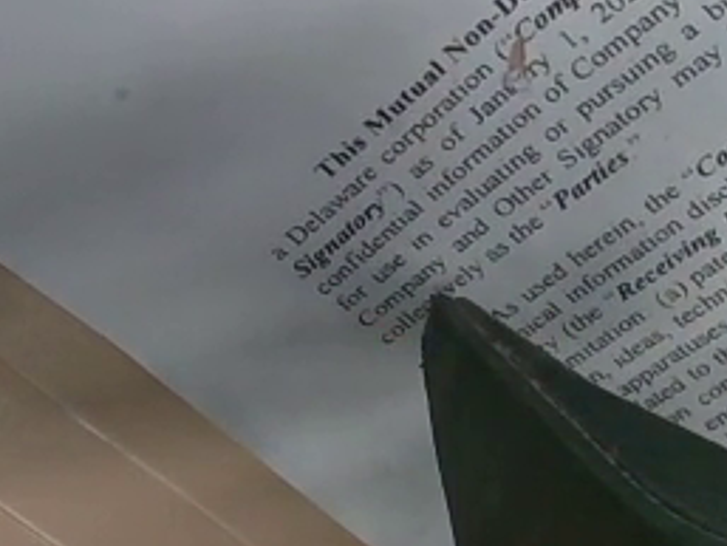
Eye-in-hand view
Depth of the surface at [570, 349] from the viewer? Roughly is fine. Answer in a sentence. The depth of the surface at [570, 349] is 16 centimetres.
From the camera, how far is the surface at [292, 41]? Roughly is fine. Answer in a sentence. The surface at [292, 41] is at a depth of 13 centimetres.
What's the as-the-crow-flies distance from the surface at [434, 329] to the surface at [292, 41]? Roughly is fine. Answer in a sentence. Taking depth into account, the surface at [434, 329] and the surface at [292, 41] are 4 centimetres apart.
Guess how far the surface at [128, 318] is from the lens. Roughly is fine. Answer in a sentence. The surface at [128, 318] appears at a camera distance of 15 centimetres.
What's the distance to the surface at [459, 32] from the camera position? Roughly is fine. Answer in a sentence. Along the camera's viewing axis, the surface at [459, 32] is 13 centimetres out.
